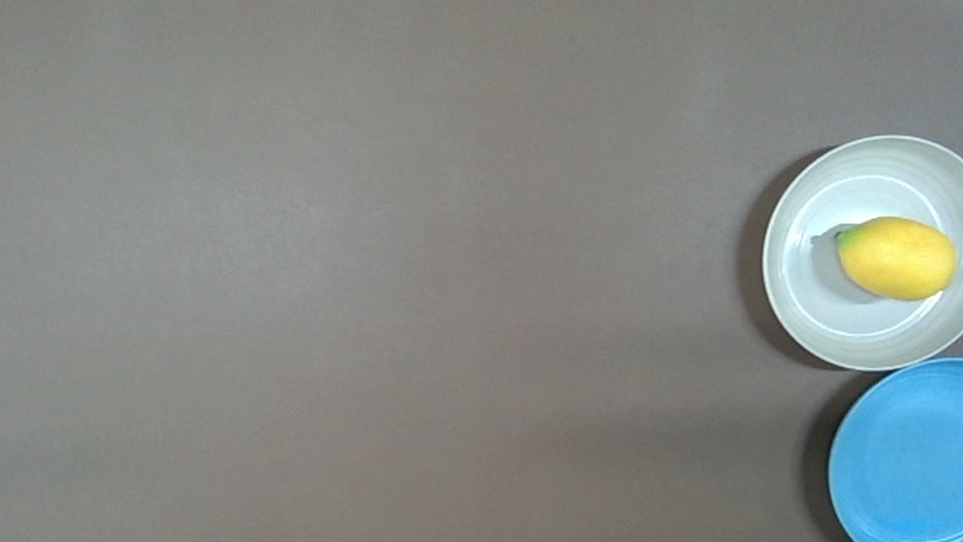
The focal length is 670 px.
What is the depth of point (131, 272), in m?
0.606
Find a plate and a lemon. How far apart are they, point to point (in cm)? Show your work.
Plate: at (891, 176), depth ≈ 56.3 cm
Lemon: at (900, 258), depth ≈ 51.9 cm
Offset in the image plane ≈ 8.0 cm
Depth offset = 56.3 - 51.9 = 4.4 cm
Distance = √(offset in the image plane² + depth offset²) = √(8.0² + 4.4²) = 9.1 cm
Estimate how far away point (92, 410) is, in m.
0.622
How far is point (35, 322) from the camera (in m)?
0.614
